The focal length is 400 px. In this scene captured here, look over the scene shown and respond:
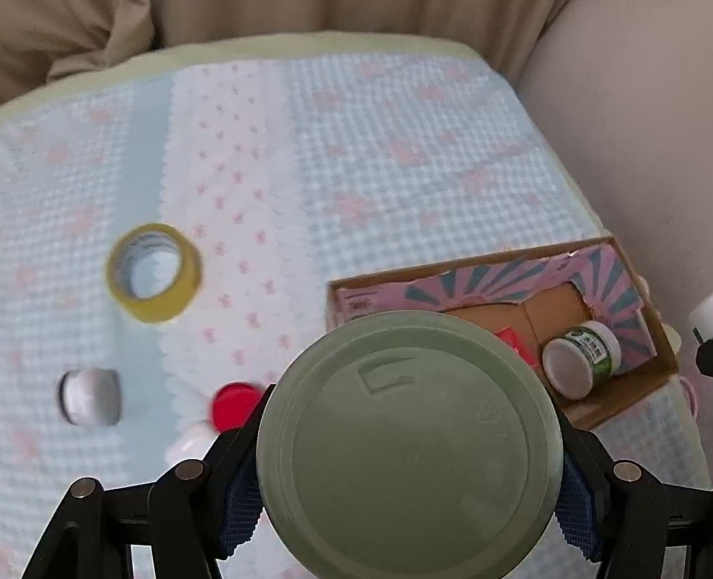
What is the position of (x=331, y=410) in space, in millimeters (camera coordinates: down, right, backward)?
(28, -6, -88)

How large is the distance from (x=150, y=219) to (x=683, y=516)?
0.511 metres

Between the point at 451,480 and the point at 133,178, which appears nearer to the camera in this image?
the point at 451,480

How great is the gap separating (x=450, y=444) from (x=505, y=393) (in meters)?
0.017

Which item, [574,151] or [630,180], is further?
[574,151]

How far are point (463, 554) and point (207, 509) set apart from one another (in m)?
0.057

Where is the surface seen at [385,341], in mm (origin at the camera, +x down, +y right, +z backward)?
(12, 7, -91)

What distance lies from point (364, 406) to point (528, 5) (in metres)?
1.022

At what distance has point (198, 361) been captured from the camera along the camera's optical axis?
0.372 meters

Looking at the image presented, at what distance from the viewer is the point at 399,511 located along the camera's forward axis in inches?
3.09

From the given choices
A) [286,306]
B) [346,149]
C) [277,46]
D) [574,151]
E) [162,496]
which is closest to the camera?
[162,496]

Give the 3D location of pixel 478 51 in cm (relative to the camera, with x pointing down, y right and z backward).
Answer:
(-60.4, 28.7, -83.5)

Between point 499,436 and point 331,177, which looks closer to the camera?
point 499,436

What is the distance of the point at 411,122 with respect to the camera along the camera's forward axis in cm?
53.6

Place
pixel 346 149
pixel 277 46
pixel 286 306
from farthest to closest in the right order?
pixel 277 46, pixel 346 149, pixel 286 306

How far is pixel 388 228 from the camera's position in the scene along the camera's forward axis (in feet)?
1.480

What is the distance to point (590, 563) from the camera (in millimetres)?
286

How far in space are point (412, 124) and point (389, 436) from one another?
20.88 inches

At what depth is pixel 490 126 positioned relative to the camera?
55.7cm

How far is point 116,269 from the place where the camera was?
38.4 cm

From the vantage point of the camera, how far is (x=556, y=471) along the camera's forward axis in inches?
3.00

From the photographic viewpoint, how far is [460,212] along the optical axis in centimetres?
47.3

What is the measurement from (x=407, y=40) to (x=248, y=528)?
0.808 m
